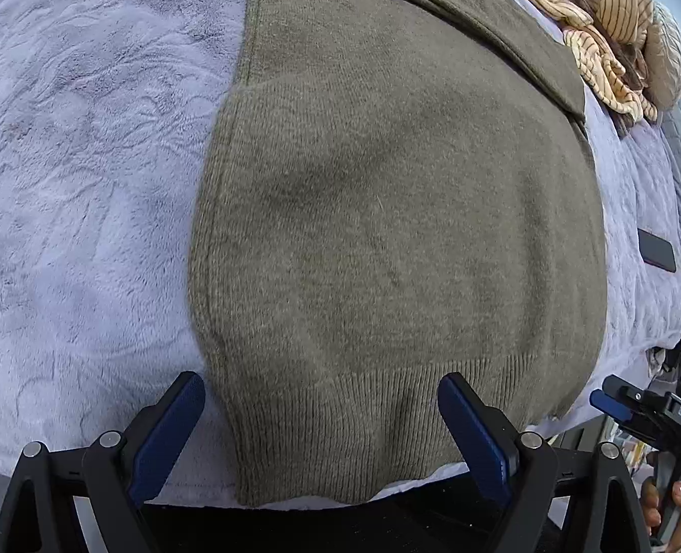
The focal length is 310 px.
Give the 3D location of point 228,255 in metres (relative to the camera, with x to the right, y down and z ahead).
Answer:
(-0.044, -0.008, 0.117)

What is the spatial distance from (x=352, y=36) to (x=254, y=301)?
16.3cm

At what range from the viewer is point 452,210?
0.548ft

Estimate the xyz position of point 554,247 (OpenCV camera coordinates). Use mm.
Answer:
(172, -24, 207)

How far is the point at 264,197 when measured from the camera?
12.3 cm

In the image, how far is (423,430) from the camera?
0.148 meters

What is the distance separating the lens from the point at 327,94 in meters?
0.136

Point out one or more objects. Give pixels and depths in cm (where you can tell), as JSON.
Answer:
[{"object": "olive-brown knit sweater", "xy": [394, 226], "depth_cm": 14.9}, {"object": "fuzzy pale lilac blanket", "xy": [55, 186]}, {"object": "dark phone", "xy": [656, 257]}]

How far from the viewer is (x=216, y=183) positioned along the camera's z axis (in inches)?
4.63

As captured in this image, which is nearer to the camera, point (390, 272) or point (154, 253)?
point (154, 253)

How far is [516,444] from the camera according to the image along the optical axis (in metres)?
0.068

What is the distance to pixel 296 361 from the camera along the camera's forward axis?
123mm

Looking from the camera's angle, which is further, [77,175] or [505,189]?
[505,189]

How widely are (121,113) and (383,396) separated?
19.0 centimetres

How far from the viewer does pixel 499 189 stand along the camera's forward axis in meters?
0.187

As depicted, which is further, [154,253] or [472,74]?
[472,74]

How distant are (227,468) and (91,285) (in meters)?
0.104

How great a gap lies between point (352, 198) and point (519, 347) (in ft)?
0.480
